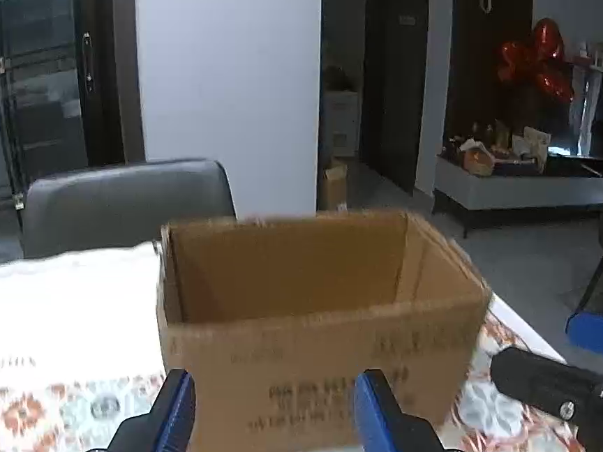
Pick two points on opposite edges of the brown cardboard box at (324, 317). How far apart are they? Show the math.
Actual size ≈ 19.9 cm
Opposite edges: (318, 215), (333, 445)
Apparent size = √((333 - 318)² + (445 - 215)²) = 230 px
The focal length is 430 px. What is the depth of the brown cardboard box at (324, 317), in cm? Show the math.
Depth = focal length × actual size / apparent size = 430 × 19.9 / 230 = 37.2 cm
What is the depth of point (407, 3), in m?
2.42
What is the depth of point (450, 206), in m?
2.48
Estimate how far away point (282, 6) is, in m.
1.18
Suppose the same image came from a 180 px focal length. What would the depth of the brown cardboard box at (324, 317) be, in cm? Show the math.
Depth = focal length × actual size / apparent size = 180 × 19.9 / 230 = 15.6 cm
